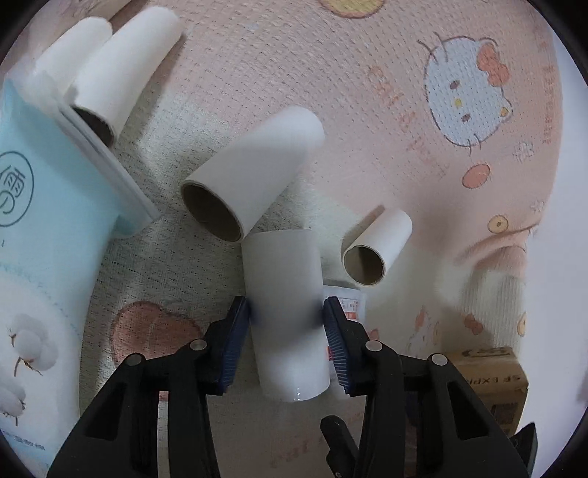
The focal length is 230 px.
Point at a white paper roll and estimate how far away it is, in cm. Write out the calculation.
Location: (280, 261)
Edges: (252, 319), (321, 312)
Apparent span = √((321 - 252)² + (319 - 312)²) = 69 px
Physical span ≈ 3.6 cm
Distance from the camera = focal length × physical span / apparent span = 230 × 3.6 / 69 = 12.0 cm
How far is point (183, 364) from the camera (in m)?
0.063
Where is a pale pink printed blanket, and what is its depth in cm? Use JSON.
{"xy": [436, 102], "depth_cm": 17.7}
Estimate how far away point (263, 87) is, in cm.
14.3
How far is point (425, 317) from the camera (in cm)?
30.5
